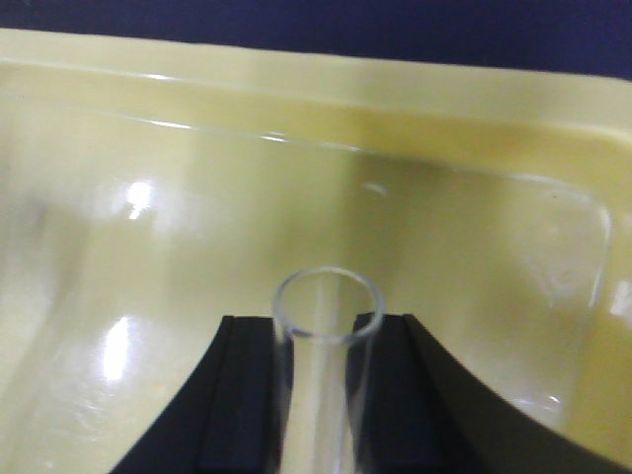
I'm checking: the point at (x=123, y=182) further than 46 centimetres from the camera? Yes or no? No
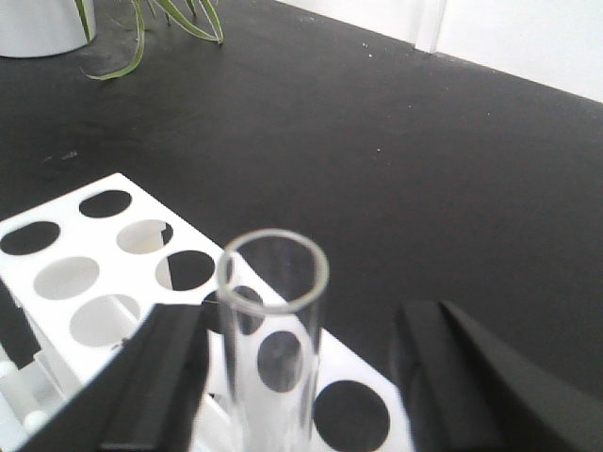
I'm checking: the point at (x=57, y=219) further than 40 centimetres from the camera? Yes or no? No
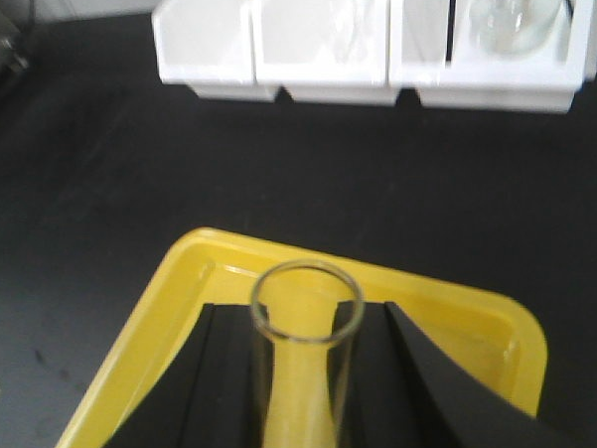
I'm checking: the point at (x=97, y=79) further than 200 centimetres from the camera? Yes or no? No
